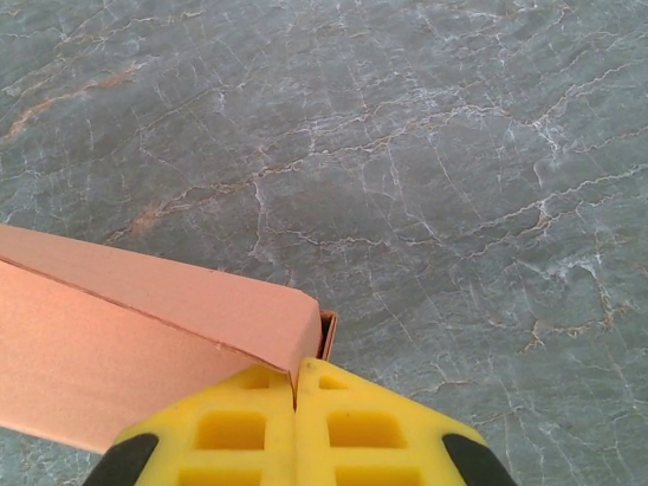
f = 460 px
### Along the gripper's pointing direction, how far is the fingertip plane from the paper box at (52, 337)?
0.2 inches

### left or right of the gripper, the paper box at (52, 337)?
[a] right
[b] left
[b] left

